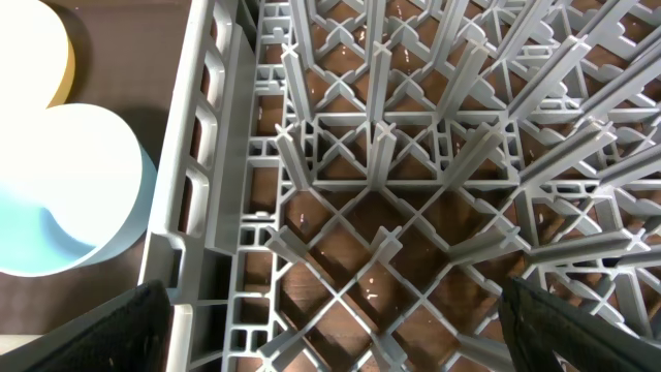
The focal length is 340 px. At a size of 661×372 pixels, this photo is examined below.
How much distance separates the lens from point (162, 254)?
0.529 feet

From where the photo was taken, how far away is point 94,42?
32.1 centimetres

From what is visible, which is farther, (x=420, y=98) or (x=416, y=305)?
(x=420, y=98)

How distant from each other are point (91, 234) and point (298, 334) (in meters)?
0.180

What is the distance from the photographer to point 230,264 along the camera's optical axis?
23.4cm

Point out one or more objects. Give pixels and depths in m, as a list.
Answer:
- blue bowl [71, 196]: 0.269 m

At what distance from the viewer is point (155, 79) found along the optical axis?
0.992 feet

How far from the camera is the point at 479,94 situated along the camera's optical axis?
25.8cm

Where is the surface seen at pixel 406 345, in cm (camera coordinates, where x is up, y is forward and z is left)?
(-10.7, 22.2, -5.3)

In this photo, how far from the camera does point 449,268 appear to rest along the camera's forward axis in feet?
0.737

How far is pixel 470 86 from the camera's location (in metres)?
0.213

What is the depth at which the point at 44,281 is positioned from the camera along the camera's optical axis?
0.251m

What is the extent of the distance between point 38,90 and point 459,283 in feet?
1.300

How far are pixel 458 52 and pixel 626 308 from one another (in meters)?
0.216

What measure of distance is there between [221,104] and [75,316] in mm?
188

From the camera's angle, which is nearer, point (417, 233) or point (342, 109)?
point (417, 233)

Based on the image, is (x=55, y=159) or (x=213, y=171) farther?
(x=55, y=159)

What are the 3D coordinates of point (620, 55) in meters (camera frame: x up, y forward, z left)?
(0.107, 0.276, -0.243)
